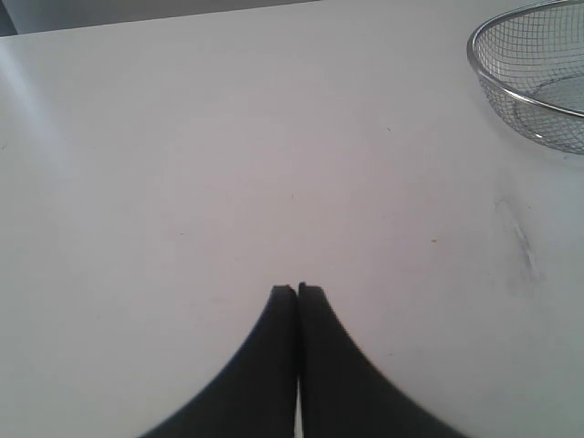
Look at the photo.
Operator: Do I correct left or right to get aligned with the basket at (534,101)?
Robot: right
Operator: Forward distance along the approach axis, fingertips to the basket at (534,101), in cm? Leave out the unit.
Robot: 21.4
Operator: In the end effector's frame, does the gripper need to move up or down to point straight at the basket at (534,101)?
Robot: up
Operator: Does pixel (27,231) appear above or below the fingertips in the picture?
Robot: above
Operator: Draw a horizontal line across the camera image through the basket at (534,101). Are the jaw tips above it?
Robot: no
